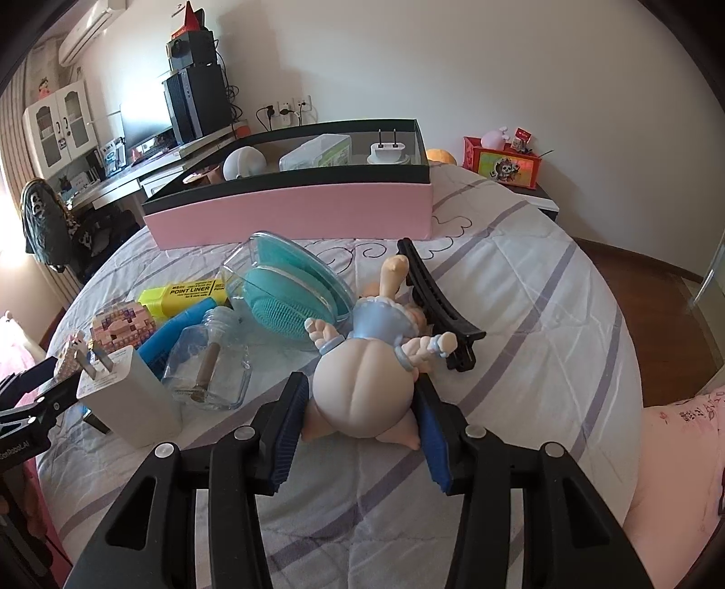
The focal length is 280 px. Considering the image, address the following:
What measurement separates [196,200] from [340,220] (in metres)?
0.131

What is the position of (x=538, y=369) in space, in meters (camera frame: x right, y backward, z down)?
(0.090, -0.116, 0.030)

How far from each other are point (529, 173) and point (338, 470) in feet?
4.293

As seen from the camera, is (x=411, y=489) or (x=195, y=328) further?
(x=195, y=328)

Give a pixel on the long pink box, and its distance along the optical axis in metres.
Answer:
[290, 213], 0.203 metres

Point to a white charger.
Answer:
(132, 399)

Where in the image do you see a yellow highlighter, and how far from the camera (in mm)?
(186,292), 167 mm

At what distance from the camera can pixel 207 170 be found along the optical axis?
0.248m

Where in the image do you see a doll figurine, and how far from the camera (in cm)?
(363, 390), 9.0 cm

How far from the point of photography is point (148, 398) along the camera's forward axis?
0.315 feet

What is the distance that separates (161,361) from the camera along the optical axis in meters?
0.129

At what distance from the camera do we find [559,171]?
1046 millimetres

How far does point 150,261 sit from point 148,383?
200 millimetres

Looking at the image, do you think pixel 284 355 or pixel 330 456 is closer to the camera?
pixel 330 456

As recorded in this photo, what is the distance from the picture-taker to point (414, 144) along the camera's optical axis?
34.0 centimetres

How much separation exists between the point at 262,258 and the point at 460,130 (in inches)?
52.88

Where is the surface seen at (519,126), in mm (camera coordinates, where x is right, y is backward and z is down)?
(778, -955, -881)

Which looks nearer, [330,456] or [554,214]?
[330,456]

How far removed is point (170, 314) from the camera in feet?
0.541

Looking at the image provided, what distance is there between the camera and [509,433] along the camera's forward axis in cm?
9.8

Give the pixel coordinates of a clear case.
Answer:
(286, 290)

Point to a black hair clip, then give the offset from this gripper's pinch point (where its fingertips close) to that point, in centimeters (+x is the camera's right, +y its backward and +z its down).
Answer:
(435, 299), offset (3.7, -0.3, -4.2)

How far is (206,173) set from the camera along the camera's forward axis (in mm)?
238
